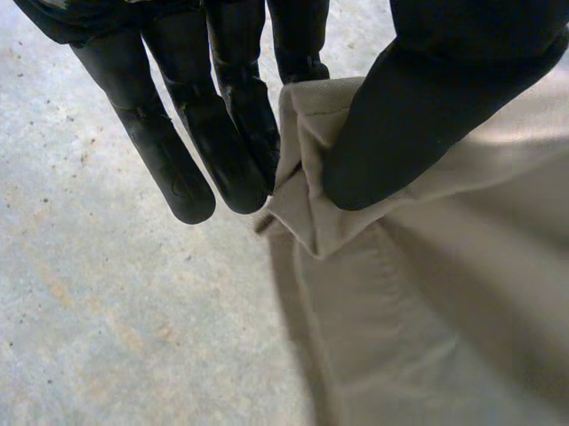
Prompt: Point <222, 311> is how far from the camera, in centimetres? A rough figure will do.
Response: 66 centimetres

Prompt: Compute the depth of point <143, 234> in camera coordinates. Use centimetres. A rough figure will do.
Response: 67 centimetres

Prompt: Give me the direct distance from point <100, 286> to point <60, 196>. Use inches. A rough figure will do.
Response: 7 inches

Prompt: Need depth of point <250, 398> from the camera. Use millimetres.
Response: 642 millimetres

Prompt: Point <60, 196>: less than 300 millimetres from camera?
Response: no

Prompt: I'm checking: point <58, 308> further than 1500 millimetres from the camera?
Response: no

